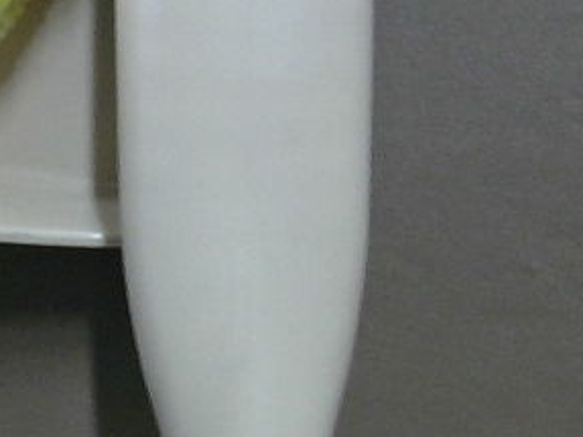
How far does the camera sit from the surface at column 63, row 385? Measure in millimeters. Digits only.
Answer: 221
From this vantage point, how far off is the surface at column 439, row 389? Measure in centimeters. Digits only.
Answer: 22
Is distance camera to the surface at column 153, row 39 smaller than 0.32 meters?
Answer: Yes
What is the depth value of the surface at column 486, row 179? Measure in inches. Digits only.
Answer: 8
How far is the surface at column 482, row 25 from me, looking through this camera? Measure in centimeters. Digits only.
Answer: 21
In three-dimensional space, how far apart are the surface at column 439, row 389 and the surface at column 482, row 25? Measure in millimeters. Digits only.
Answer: 80
